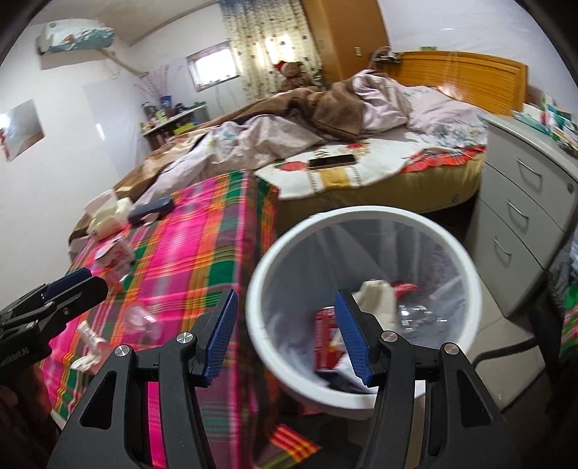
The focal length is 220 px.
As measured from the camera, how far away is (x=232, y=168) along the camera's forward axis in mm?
722

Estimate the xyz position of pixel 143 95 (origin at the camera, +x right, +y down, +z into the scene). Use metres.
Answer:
(-1.725, -1.784, 1.916)

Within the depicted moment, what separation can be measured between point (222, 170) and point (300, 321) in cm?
60.6

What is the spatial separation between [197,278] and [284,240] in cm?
12.1

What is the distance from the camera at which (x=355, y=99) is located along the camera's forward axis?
77.0cm

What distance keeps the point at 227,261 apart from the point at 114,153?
7.080 ft

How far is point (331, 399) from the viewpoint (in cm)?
12.7

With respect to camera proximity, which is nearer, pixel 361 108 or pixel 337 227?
pixel 337 227

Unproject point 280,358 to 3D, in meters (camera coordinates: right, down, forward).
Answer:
(-0.002, 0.097, 0.164)

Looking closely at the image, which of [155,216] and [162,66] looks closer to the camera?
[155,216]

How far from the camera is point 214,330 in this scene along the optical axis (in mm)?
81

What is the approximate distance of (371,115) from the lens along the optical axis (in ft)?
2.431

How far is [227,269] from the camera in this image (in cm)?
26.7

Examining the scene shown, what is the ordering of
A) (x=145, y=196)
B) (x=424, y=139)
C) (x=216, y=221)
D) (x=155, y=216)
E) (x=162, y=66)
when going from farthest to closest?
(x=162, y=66)
(x=424, y=139)
(x=145, y=196)
(x=155, y=216)
(x=216, y=221)

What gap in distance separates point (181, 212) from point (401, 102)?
3.222ft

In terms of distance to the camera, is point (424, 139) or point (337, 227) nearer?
point (337, 227)

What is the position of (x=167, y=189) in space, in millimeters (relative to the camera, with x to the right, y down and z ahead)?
(-371, -160, 638)

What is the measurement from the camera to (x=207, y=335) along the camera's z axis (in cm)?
7.6

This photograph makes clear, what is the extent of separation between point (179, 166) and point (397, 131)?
2.916 ft

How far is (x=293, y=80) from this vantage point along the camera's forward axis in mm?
2000

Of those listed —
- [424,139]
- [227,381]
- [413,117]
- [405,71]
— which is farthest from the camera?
[405,71]

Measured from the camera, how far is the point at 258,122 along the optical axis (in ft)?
2.498

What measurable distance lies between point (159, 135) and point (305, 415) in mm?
2796
